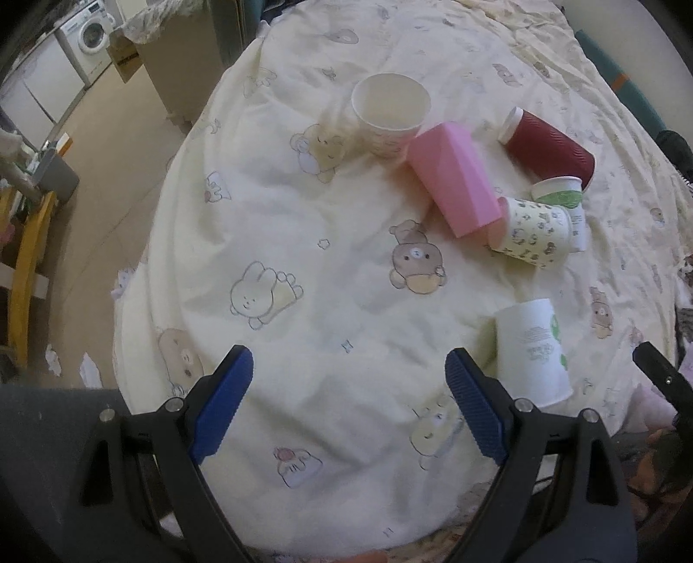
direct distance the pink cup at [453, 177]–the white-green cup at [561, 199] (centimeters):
14
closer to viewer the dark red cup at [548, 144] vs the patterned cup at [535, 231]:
patterned cup
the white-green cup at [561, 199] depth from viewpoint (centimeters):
21
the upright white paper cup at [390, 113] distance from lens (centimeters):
19
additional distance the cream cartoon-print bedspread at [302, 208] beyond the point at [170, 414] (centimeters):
16
